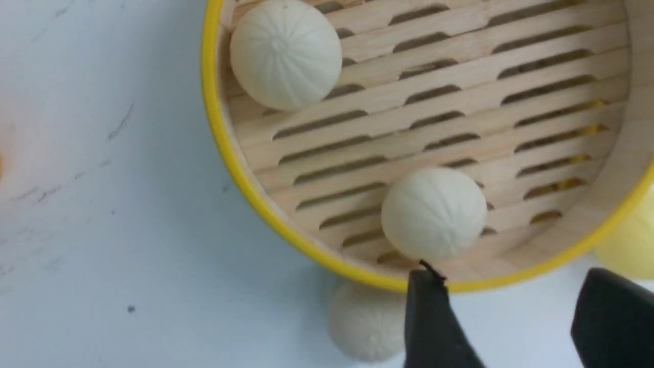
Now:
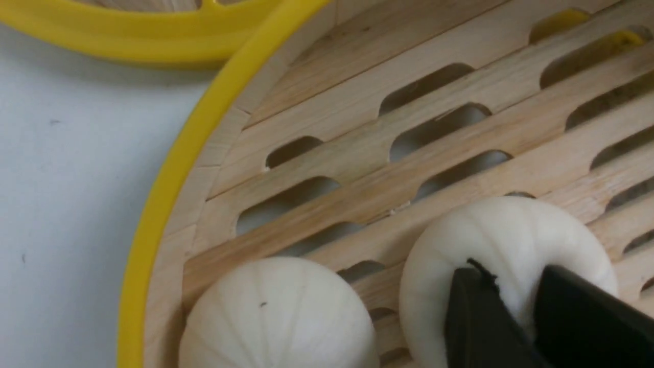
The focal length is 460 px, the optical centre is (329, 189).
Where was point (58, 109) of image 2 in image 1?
out of view
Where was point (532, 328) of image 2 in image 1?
on the gripper
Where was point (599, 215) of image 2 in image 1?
[484, 28]
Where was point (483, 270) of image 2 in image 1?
on the gripper
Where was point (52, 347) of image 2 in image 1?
[130, 68]
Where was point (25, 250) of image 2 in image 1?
out of view
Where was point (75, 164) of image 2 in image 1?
out of view
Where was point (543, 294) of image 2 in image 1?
on the gripper
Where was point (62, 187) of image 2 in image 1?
out of view
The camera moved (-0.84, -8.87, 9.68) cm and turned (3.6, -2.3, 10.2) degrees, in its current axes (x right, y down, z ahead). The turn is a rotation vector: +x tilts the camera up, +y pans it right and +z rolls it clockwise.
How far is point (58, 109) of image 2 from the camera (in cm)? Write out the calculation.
Same point in image 1: out of view, so can't triangulate
Depth by eye ≈ 16.2 cm
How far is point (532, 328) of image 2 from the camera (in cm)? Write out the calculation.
Same point in image 1: it moves with the camera, so can't triangulate
Depth by eye ≈ 11.0 cm
